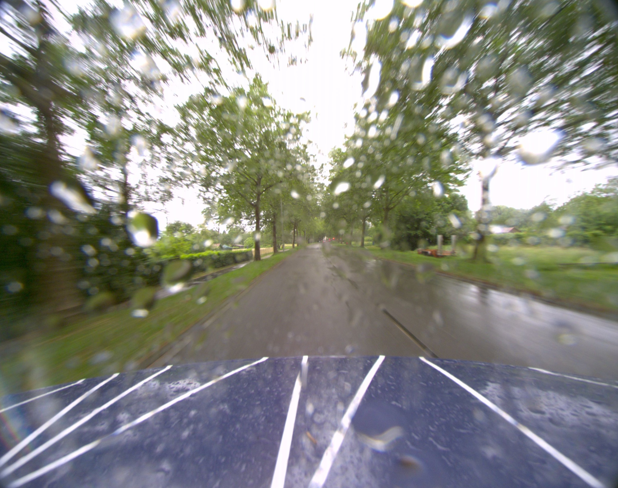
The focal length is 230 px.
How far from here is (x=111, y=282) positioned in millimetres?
10769

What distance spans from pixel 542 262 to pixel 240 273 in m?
19.4

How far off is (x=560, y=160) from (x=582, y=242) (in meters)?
17.4

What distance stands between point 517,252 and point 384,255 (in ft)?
39.5

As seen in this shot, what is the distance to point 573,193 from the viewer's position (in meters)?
47.6

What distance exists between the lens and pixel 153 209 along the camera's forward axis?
13.3 metres

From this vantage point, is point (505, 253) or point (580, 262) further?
point (505, 253)

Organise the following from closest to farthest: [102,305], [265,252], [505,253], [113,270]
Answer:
[102,305] < [113,270] < [505,253] < [265,252]

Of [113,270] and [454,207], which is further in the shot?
[454,207]

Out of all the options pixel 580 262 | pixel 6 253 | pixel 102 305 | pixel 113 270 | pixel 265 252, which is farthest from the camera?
pixel 265 252

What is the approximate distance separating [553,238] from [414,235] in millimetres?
16774

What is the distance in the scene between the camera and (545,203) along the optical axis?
3652 centimetres

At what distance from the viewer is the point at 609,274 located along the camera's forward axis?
12570mm

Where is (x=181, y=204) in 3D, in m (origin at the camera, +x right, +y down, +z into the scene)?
(-8.92, -2.73, 15.61)

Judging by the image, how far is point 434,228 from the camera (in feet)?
114

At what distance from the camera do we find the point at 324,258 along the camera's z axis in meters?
20.4

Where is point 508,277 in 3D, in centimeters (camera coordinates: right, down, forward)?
(643, 109, 747)

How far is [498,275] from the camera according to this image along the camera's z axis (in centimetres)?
795

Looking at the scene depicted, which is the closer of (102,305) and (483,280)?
(483,280)

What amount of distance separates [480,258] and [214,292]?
12879 mm

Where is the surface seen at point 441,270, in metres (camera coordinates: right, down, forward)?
(5.62, 1.15, 9.75)

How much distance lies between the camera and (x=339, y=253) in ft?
85.7

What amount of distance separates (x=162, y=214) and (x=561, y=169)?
2458cm
